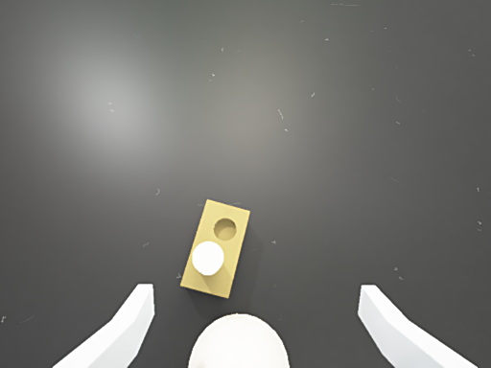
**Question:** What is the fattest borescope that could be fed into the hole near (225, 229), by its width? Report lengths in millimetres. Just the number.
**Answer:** 17

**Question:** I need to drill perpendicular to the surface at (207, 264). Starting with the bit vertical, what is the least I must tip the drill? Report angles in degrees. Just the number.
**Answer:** 0

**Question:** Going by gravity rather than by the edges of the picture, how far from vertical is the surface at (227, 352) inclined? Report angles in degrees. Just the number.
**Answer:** 55

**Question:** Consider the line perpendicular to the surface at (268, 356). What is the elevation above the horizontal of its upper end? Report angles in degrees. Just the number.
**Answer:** 53

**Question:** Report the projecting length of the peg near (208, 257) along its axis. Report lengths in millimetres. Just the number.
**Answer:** 44

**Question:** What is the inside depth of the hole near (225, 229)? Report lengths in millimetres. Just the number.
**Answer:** 7

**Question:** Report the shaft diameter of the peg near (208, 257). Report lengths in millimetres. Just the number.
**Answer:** 17

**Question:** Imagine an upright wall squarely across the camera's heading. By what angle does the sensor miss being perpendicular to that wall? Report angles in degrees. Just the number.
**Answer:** 20

